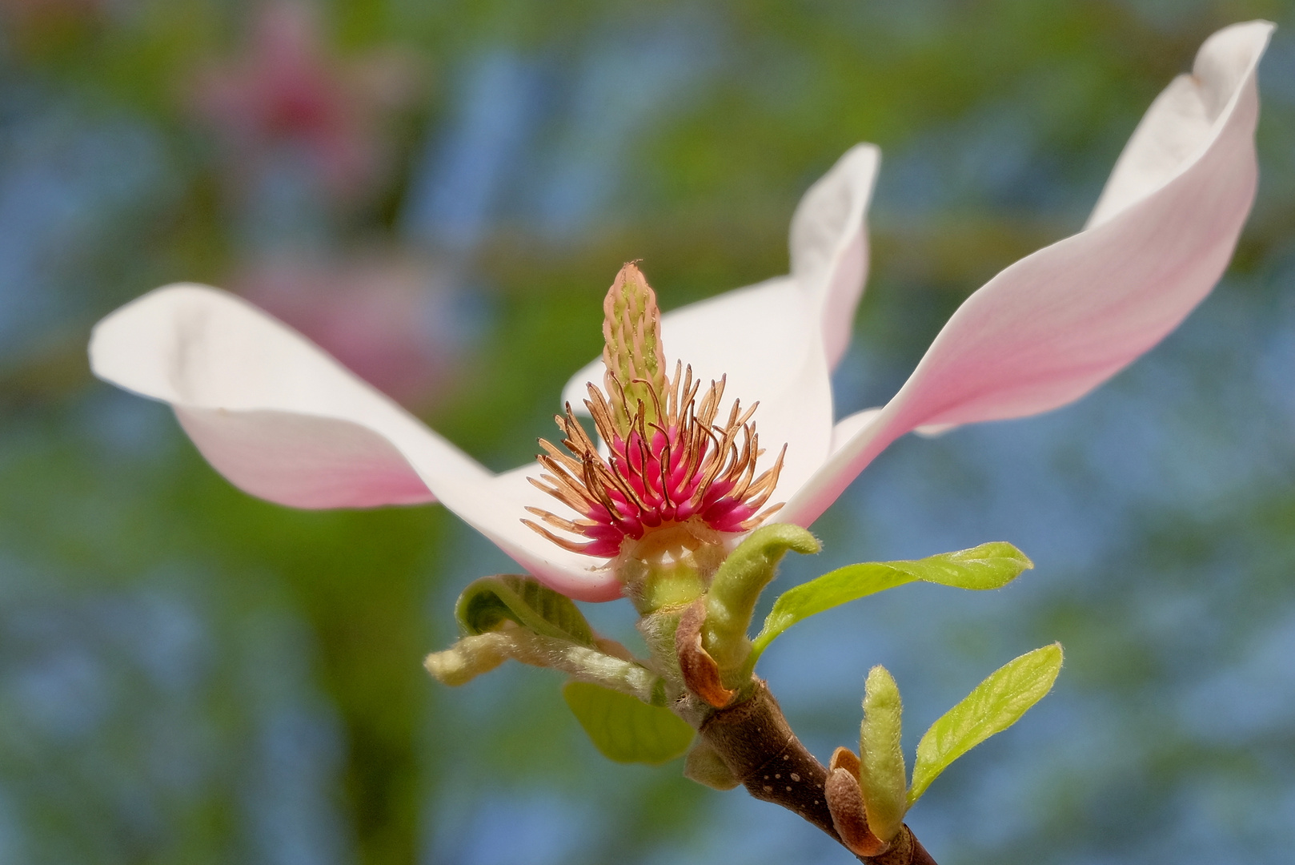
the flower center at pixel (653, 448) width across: 1.3 inches
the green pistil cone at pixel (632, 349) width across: 0.3 inches
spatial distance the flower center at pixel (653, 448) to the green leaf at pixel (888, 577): 1.7 inches
